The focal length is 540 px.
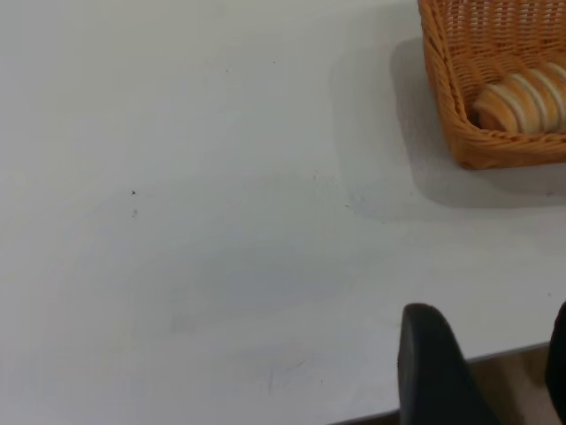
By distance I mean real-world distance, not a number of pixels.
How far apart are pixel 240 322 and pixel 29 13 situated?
0.426 m

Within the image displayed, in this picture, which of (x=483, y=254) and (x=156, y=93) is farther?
(x=156, y=93)

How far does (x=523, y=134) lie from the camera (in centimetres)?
46.7

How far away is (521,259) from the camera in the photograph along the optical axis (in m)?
0.459

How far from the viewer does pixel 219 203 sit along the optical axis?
48.9 centimetres

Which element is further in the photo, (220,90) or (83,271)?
(220,90)

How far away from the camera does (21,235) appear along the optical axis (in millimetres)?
477

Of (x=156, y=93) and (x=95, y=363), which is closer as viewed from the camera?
(x=95, y=363)

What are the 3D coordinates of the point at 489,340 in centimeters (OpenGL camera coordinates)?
(15.7, -9.5, -42.8)

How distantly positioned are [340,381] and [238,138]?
0.800ft

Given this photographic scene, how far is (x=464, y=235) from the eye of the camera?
47.0cm

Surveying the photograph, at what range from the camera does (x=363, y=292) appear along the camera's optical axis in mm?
448

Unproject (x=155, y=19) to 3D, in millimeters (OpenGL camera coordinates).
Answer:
(-145, 217, -593)

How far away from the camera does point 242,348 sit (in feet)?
1.409

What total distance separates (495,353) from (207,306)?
230 mm

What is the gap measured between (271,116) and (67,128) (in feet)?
0.648

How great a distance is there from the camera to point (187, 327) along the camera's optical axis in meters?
0.438

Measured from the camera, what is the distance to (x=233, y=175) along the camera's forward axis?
502mm

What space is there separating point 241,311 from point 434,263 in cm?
16.7

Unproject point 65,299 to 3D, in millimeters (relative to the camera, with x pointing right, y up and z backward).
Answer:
(-185, -67, -451)

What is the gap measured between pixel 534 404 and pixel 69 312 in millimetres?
368
